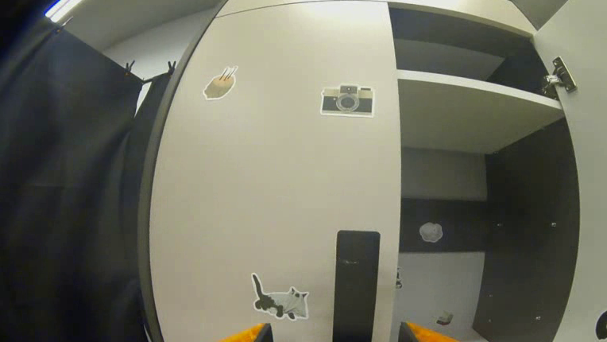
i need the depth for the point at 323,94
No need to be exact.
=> It's 0.23 metres away.
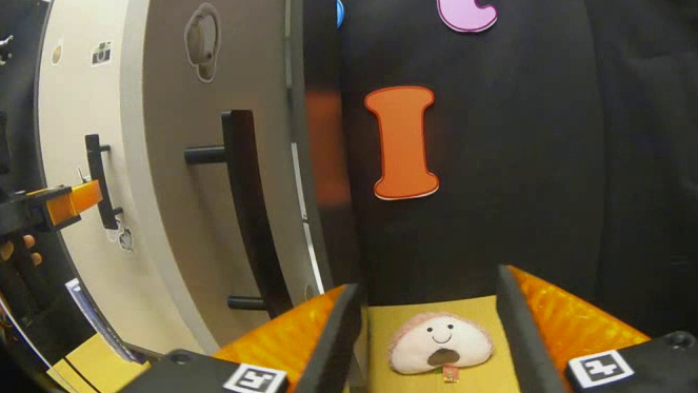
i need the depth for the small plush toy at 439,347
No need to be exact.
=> It's 0.62 metres away.
